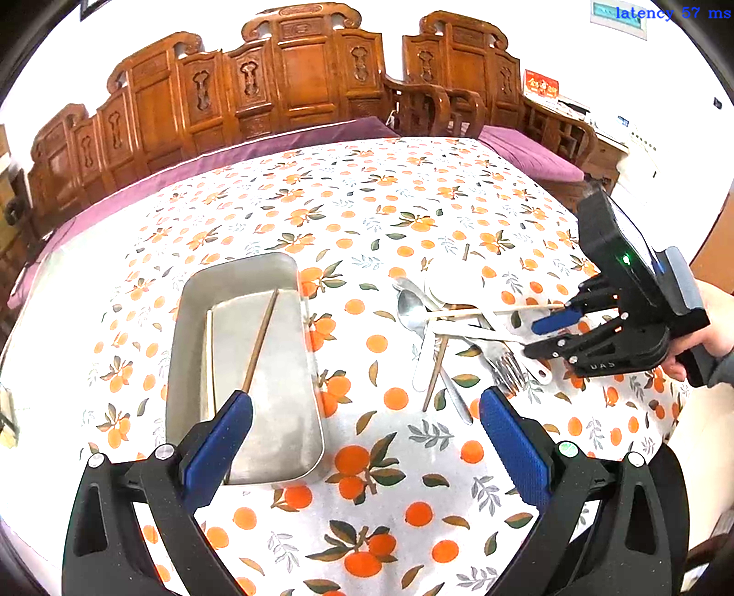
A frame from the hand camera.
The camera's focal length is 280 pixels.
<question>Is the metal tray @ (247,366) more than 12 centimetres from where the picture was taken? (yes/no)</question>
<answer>Yes</answer>
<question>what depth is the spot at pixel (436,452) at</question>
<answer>Approximately 20.4 centimetres</answer>
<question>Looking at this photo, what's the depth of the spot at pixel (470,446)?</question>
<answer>Approximately 20.6 centimetres</answer>
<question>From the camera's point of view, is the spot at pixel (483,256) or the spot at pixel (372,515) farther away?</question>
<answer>The spot at pixel (483,256)</answer>
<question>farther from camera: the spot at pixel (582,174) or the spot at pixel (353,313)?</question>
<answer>The spot at pixel (582,174)</answer>
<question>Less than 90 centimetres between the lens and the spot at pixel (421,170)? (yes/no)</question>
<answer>Yes</answer>
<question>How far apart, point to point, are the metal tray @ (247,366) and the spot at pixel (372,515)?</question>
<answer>Approximately 17.4 centimetres</answer>
